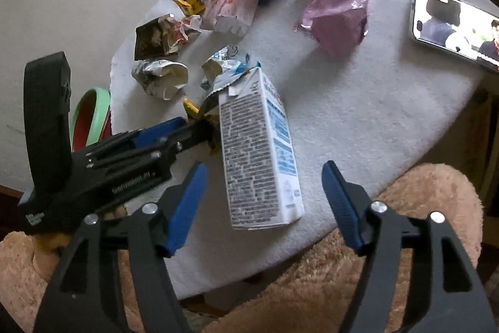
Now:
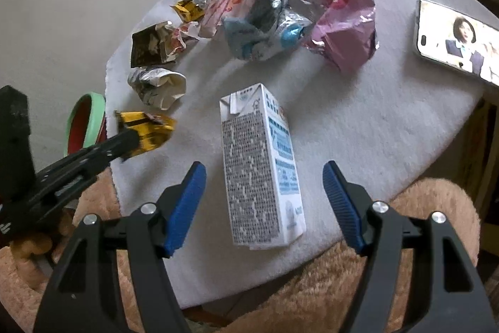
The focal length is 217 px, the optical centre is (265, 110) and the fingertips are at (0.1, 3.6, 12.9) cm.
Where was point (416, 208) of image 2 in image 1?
[415, 192]
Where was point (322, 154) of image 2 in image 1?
[320, 138]
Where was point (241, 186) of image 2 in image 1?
[240, 166]
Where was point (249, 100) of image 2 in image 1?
[247, 82]
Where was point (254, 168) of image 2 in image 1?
[253, 147]
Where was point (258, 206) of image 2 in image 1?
[257, 184]
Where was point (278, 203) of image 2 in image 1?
[277, 181]
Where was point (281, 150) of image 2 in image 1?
[278, 132]
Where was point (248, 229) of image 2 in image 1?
[247, 209]
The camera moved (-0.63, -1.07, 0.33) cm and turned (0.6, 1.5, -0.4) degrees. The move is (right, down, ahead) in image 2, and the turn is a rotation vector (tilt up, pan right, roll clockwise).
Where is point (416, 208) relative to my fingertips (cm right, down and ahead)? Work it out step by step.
Same point in image 1: (415, 192)
Lens distortion: too large to triangulate
Estimated depth ≈ 11.3 cm
Right of the camera ≈ 10.6 cm
Down from the camera ≈ 6.9 cm
Offset = (right, down, depth) − fingertips = (10.6, 6.9, 11.3) − (0.1, 3.6, 12.9) = (10.5, 3.3, -1.6) cm
Would the fingertips close on that exact spot? no
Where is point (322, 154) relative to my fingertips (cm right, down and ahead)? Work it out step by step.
Same point in image 1: (320, 138)
Lens distortion: small
With the camera's turn undone = (320, 138) rotated by (-0.6, -1.5, 0.4) degrees = (314, 140)
Shift in y = 140 − 154 = -14 px
Pixels from centre = 140 − 110 = 30 px
Depth = (focal length × move down − pixels from centre × move ahead) / shift = (217 × (-1.07) − 30 × 0.33) / (-14) = (-232.19 − 9.9) / (-14) = -242.09 / (-14) = 17.3 cm
Right of the camera ≈ 4.8 cm
Down from the camera ≈ 3.7 cm
Offset = (right, down, depth) − fingertips = (4.8, 3.7, 17.3) − (0.1, 3.6, 12.9) = (4.7, 0.1, 4.4) cm
Would the fingertips close on that exact spot? no
